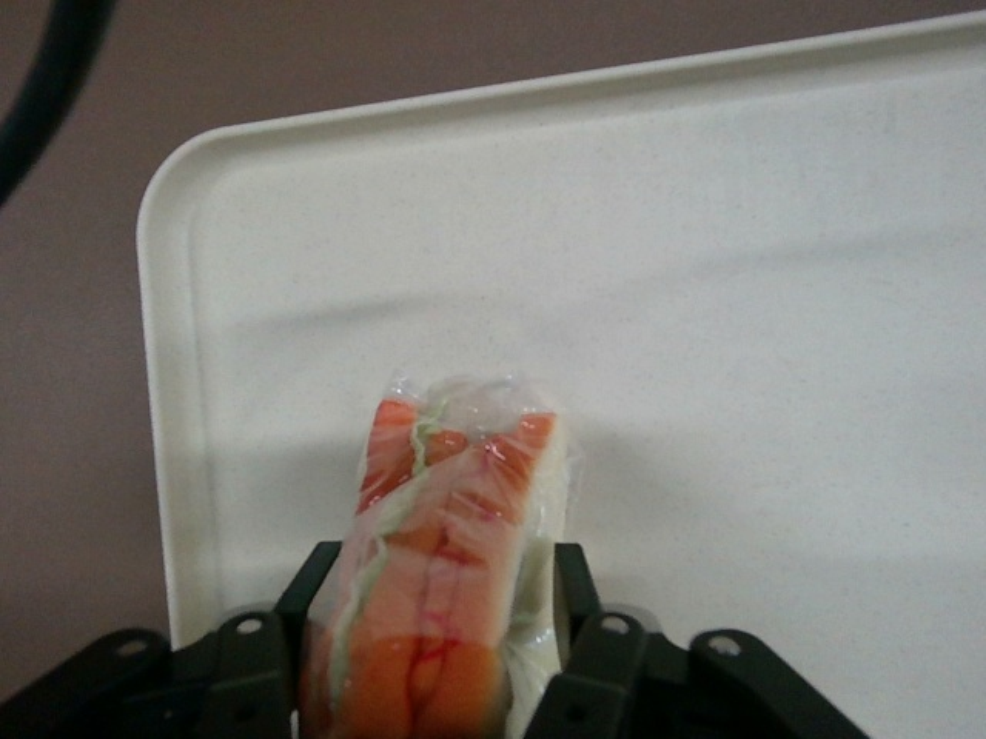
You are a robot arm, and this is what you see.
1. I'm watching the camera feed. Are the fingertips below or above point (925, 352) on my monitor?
The fingertips appear below point (925, 352) in the image.
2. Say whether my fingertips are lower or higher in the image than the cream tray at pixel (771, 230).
The fingertips are lower in the image.
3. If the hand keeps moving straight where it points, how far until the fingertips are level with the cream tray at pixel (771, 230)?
Something like 1.0 inches.
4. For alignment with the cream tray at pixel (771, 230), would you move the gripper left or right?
It's right for the cream tray at pixel (771, 230).
